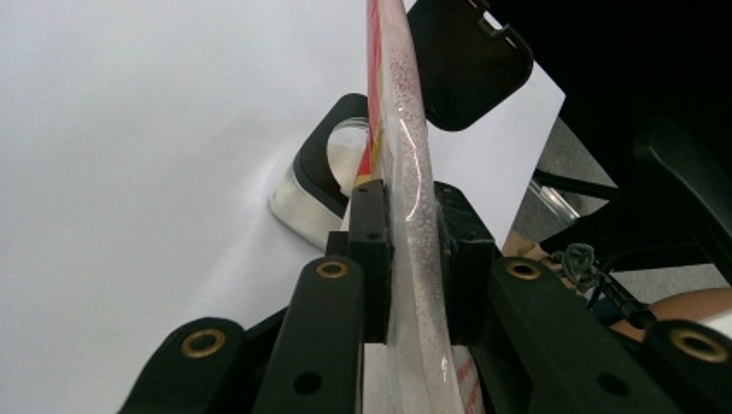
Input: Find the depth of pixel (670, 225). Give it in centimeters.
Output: 42.5 centimeters
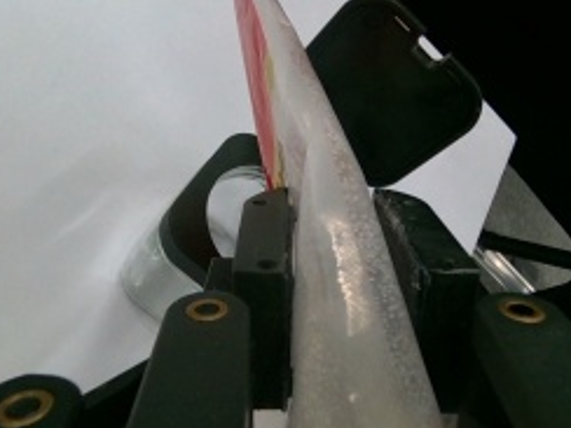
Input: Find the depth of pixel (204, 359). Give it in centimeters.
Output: 6.5 centimeters
